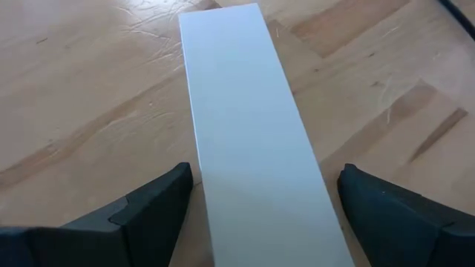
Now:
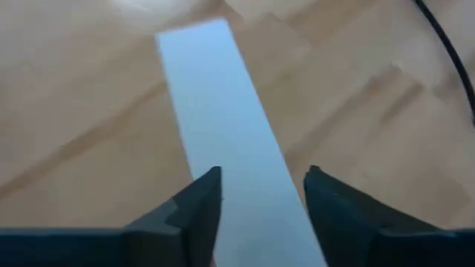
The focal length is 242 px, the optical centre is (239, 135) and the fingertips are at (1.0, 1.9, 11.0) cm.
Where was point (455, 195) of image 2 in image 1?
out of view
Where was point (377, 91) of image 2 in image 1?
[407, 116]
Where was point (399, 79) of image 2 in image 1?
[434, 103]
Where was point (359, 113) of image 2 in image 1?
[385, 145]
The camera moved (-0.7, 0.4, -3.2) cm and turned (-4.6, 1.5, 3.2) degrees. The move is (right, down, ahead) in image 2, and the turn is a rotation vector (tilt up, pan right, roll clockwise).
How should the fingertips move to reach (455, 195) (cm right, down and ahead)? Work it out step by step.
In image 1: out of view, so can't triangulate
Depth by eye ≈ 14.0 cm
Right of the camera ≈ 12.7 cm
Down from the camera ≈ 3.5 cm
From the fingertips = (right, down, depth) − fingertips = (12.7, 3.5, 14.0) − (1.0, 1.9, 11.0) = (11.7, 1.6, 3.0) cm
Between the fingers? no
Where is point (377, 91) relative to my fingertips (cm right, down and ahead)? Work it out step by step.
In image 1: (407, 116)
Lens distortion: small
Corrected for the turn = (407, 116) rotated by (4.6, -1.5, -3.2) degrees = (398, 88)
Shift in x = 398 − 377 = 21 px
Pixels from centre = 398 − 239 = 159 px
Depth = (focal length × move right − pixels from centre × move ahead) / shift = (242 × (-0.7) − 159 × (-3.2)) / 21 = (-169.4 − (-508.8)) / 21 = 339.4 / 21 = 16.2 cm
Right of the camera ≈ 9.4 cm
Down from the camera ≈ -3.0 cm
From the fingertips = (right, down, depth) − fingertips = (9.4, -3.0, 16.2) − (1.0, 1.9, 11.0) = (8.4, -4.9, 5.2) cm
Between the fingers? no
